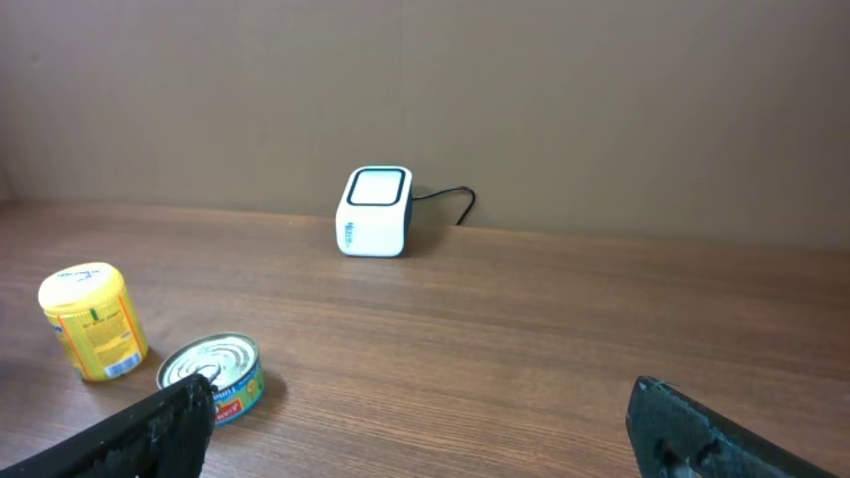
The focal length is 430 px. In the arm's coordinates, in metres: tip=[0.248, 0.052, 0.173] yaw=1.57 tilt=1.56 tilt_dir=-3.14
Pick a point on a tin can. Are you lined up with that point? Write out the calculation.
Tin can: pixel (219, 357)
Going straight down, the gripper lands: below the image
Offset right in the image ~ -0.166 m
Offset up in the image ~ 0.195 m
Image right, in the arm's axes = (cos(yaw), sin(yaw)) = (cos(1.57), sin(1.57)) = (0.001, 1.000)
Image up, in the arm's axes = (-sin(yaw), cos(yaw)) = (-1.000, 0.001)
Move = offset right * image right + offset up * image up = -0.166 * (0.001, 1.000) + 0.195 * (-1.000, 0.001) = (-0.195, -0.166) m
Target = tip + move = (0.248, 0.052) + (-0.195, -0.166) = (0.053, -0.114) m
Length of the move = sqrt((-0.195)**2 + (-0.166)**2) = 0.256 m
Lined up (within 0.02 m)? 0.256 >= 0.02, so no
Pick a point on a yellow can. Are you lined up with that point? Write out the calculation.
Yellow can: pixel (84, 299)
Going straight down, the gripper lands: below the image
Offset right in the image ~ -0.270 m
Offset up in the image ~ 0.210 m
Image right, in the arm's axes = (cos(yaw), sin(yaw)) = (cos(1.57), sin(1.57)) = (0.001, 1.000)
Image up, in the arm's axes = (-sin(yaw), cos(yaw)) = (-1.000, 0.001)
Move = offset right * image right + offset up * image up = -0.270 * (0.001, 1.000) + 0.210 * (-1.000, 0.001) = (-0.210, -0.270) m
Target = tip + move = (0.248, 0.052) + (-0.210, -0.270) = (0.038, -0.218) m
Length of the move = sqrt((-0.210)**2 + (-0.270)**2) = 0.342 m
Lined up (within 0.02 m)? 0.342 >= 0.02, so no
